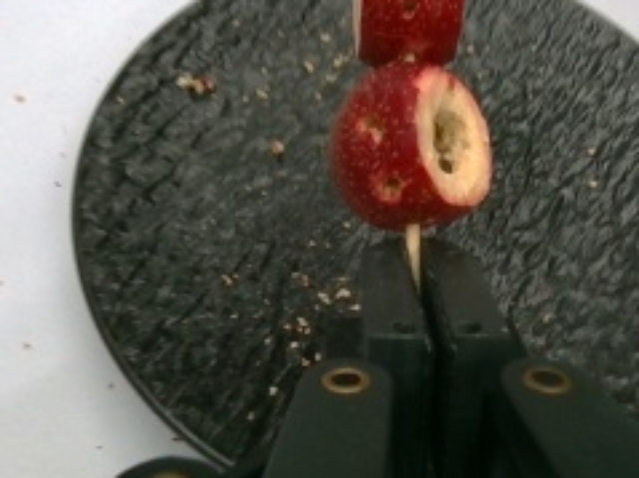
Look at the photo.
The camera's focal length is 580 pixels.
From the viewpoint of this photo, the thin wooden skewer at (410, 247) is 8.9cm away.
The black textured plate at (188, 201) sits 18.2cm from the camera.
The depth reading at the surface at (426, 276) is 8.7cm.
